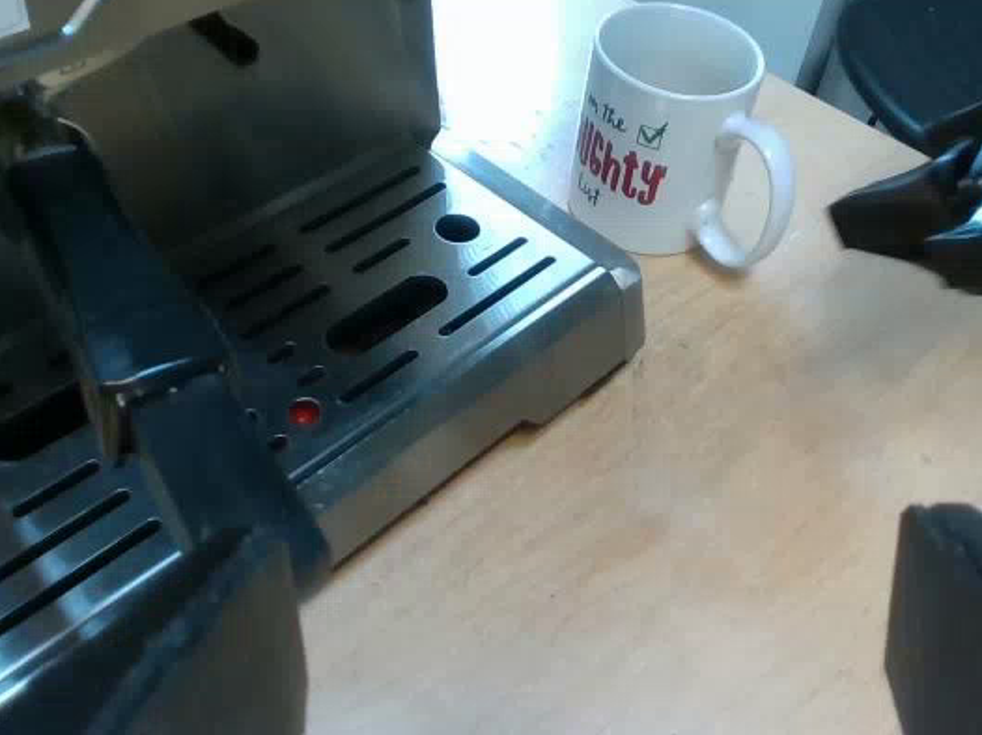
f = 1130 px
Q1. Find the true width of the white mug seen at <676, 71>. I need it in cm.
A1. The white mug seen at <676, 71>: about 9.7 centimeters.

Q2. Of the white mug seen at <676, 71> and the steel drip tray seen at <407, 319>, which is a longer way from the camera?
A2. Probably the white mug.

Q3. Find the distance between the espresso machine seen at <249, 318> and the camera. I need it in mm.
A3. Its depth is about 417 millimeters.

